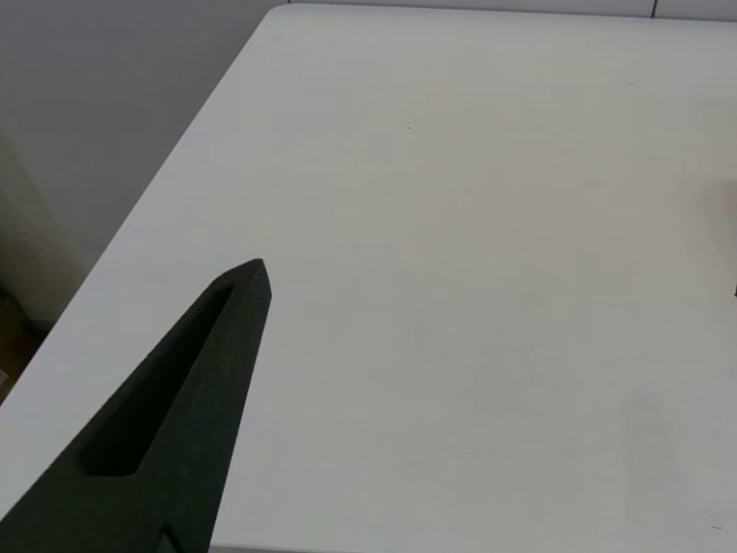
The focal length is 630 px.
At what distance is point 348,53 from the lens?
2.024 ft

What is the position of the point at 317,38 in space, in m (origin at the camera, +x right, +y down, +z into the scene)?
(-0.048, -0.236, 0.644)

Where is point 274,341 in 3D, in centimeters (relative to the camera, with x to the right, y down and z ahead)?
(-5.1, 3.7, 36.1)

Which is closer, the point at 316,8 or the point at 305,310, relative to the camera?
the point at 305,310

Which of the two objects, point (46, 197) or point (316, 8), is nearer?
point (316, 8)

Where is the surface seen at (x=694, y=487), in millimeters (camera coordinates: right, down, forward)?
(155, 101, 273)

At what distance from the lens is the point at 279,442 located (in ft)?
1.03

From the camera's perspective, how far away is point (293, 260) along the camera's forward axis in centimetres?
41.0

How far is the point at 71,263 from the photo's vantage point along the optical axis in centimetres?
107.0

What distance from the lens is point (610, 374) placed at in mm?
324

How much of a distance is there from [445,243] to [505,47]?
302mm

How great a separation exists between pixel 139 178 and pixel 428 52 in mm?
488

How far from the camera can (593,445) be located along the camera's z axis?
29.5 centimetres

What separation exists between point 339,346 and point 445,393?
6.7 centimetres

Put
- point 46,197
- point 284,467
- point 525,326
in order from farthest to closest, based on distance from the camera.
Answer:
1. point 46,197
2. point 525,326
3. point 284,467

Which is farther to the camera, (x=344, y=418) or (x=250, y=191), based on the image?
(x=250, y=191)

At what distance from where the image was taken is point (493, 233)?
16.34 inches

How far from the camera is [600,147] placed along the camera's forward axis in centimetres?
48.4

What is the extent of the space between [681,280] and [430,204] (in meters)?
0.18

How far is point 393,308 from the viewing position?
0.37m

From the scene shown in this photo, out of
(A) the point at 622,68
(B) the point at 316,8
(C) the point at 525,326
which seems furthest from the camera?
(B) the point at 316,8

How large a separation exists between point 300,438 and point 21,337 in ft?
3.42
